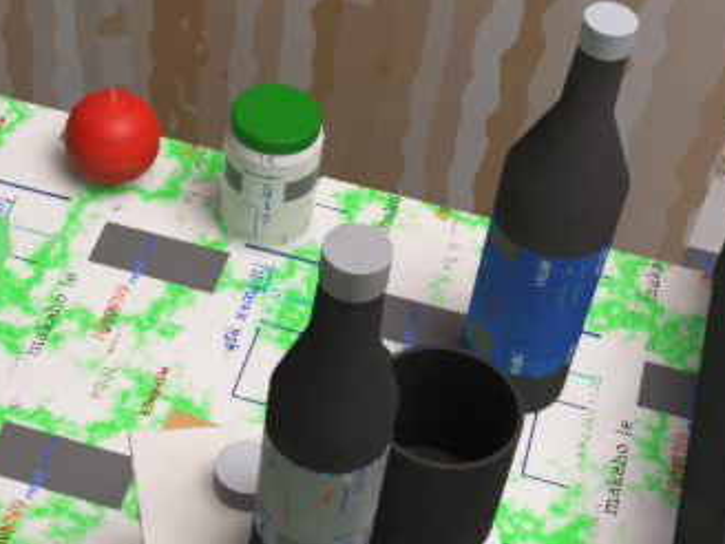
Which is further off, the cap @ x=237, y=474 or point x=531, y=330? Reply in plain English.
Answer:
Point x=531, y=330.
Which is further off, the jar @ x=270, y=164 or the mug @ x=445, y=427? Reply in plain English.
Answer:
The jar.
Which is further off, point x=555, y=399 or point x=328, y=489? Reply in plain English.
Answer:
Point x=555, y=399.
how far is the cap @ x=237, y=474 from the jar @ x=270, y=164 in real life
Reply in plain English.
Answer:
0.330 metres or so.
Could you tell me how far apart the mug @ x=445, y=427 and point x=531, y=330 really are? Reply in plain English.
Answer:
roughly 0.184 metres
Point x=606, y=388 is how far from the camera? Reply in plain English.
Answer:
Looks like 1.150 metres.
